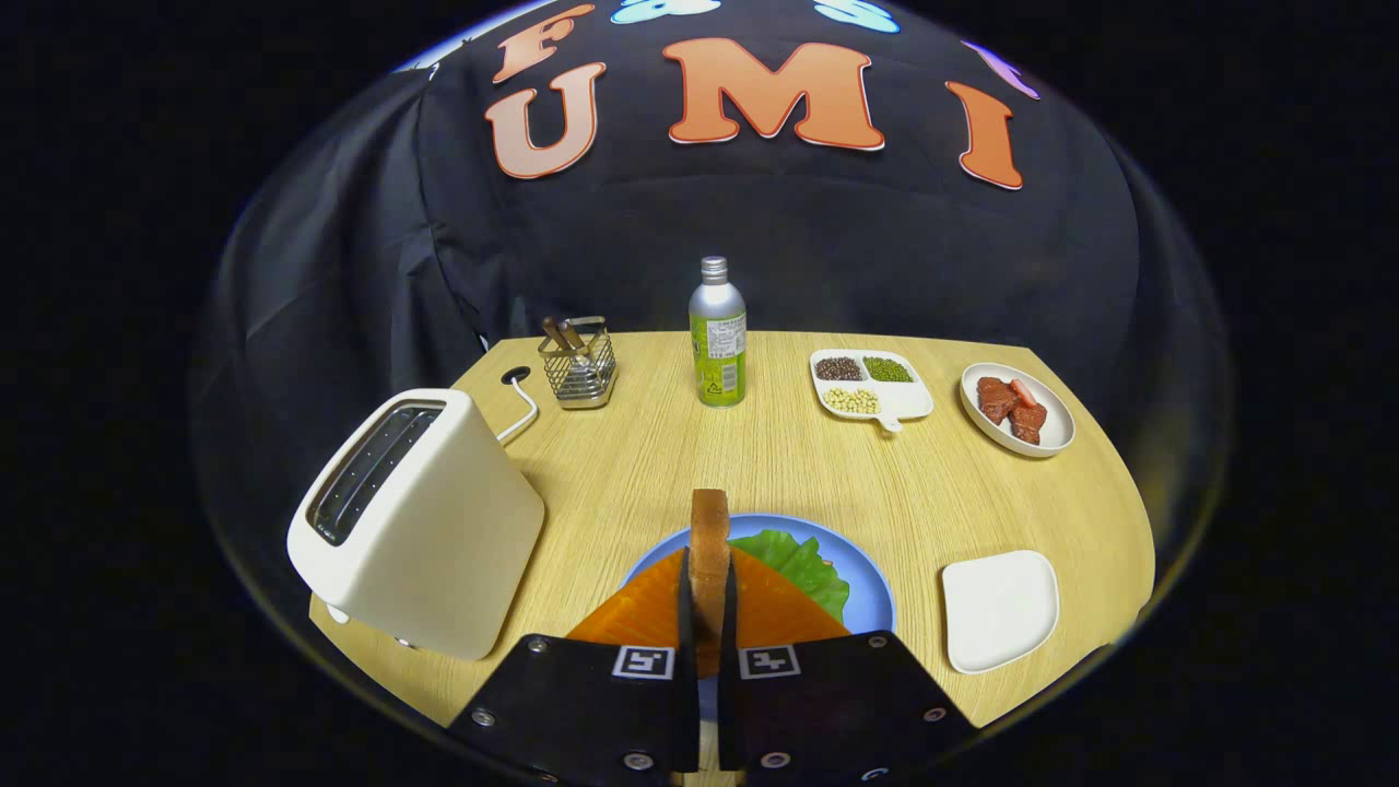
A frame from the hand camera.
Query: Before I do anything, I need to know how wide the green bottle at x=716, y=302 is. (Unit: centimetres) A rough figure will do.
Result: 6 centimetres
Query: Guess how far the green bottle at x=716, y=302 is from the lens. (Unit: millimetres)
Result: 366 millimetres
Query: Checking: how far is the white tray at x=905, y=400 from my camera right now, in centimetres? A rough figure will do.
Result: 42 centimetres
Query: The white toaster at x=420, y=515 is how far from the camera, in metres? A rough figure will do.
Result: 0.15 metres
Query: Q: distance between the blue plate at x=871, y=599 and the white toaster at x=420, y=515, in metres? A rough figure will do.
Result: 0.31 metres
